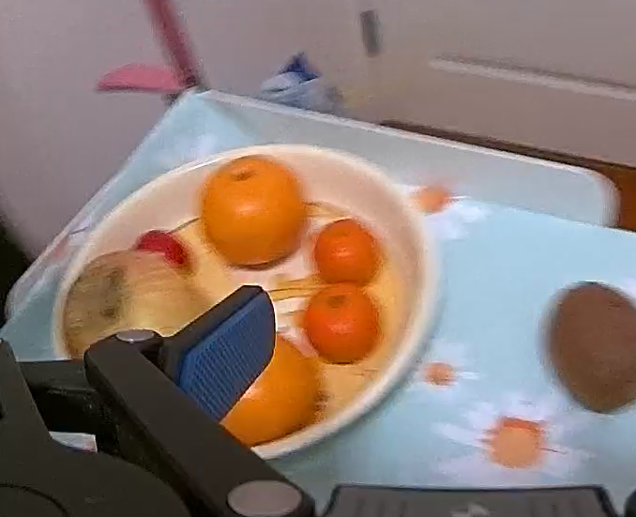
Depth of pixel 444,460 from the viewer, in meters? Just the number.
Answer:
0.300
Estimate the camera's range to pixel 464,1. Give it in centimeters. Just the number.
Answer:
128.4
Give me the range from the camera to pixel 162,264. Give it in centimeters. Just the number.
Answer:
32.3
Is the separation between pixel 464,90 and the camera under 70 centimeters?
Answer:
no
